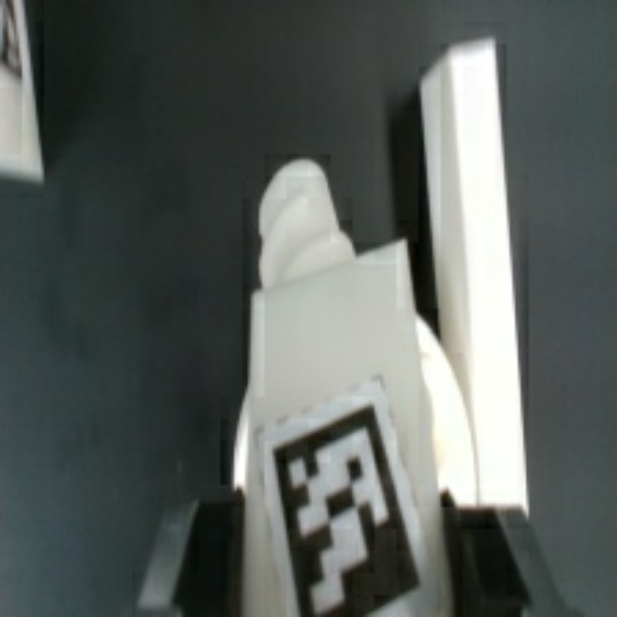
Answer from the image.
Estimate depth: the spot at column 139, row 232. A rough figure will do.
19 cm
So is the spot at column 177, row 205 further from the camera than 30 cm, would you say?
No
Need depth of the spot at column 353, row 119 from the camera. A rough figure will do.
20 cm
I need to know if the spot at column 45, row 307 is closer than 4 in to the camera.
No
